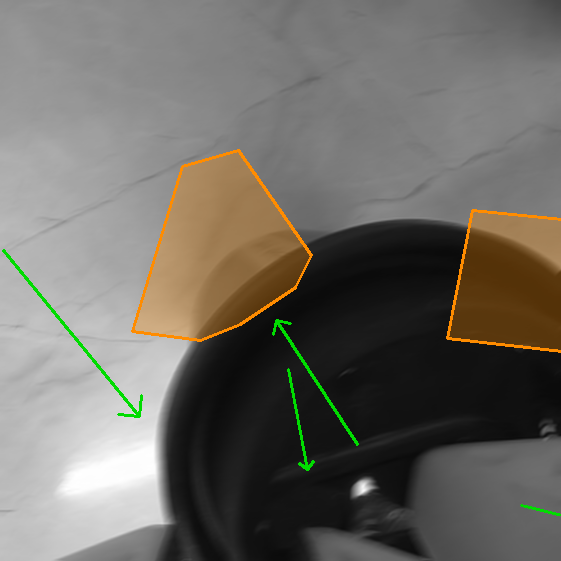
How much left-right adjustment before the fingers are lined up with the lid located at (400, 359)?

I'd say 25 mm right.

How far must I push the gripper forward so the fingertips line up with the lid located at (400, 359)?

Around 9 mm forward.

